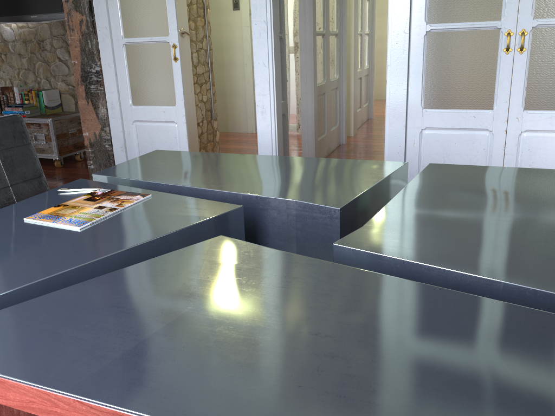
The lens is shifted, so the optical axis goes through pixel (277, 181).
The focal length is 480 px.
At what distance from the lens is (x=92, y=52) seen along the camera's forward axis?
3.34 metres

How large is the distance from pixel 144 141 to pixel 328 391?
296 centimetres

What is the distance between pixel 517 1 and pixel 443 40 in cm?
38

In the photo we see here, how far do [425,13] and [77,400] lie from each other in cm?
244

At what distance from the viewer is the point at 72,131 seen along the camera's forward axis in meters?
4.78

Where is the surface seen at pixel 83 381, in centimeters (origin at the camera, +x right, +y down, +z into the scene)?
(-29, 30, 71)

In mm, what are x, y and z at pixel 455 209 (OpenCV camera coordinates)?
(496, 80, 1342)

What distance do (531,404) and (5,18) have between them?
18.3 ft

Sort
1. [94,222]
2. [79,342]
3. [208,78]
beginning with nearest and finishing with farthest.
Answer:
[79,342] → [94,222] → [208,78]

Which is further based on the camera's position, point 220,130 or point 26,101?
point 220,130

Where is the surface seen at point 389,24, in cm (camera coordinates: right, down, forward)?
(61, -85, 260)

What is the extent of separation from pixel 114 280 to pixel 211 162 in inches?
39.6

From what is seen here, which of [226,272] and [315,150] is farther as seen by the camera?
[315,150]

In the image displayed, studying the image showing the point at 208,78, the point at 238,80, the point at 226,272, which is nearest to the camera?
the point at 226,272

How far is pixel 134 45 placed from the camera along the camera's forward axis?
126 inches

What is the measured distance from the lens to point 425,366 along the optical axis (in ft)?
2.34

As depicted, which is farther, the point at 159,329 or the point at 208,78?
the point at 208,78

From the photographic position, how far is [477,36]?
248 centimetres

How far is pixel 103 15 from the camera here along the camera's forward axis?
10.5 ft

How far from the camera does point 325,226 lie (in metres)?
1.44

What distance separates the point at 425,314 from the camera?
847 mm

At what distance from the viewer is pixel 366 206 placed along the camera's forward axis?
156 cm

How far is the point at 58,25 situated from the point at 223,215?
172 inches
